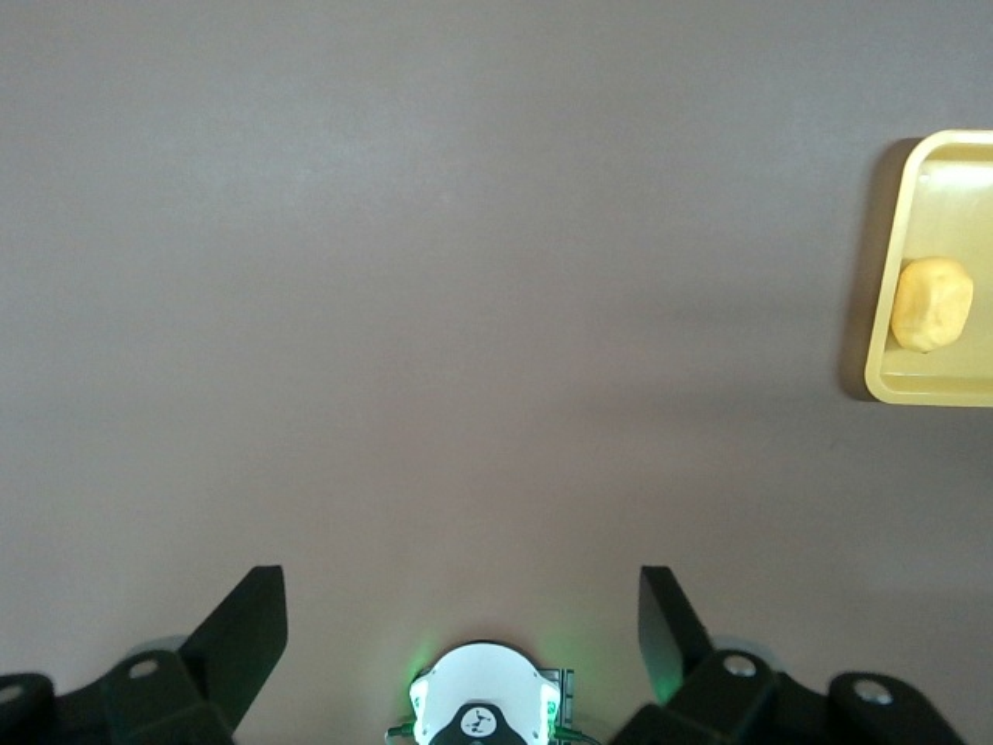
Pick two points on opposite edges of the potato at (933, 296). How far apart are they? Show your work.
Physical span ≈ 9.3 cm
Opposite edges: (921, 353), (942, 257)
Apparent span = √((942 − 921)² + (353 − 257)²) = 98 px
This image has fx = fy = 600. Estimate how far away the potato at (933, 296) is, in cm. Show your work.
Distance from the camera = focal length × physical span ÷ apparent span = 600 × 9.3 ÷ 98 = 56.9 cm
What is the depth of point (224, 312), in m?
0.642
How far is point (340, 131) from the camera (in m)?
0.589
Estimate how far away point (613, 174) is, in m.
0.587
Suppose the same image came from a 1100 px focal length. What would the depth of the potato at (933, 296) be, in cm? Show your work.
Distance from the camera = focal length × physical span ÷ apparent span = 1100 × 9.3 ÷ 98 = 104.4 cm
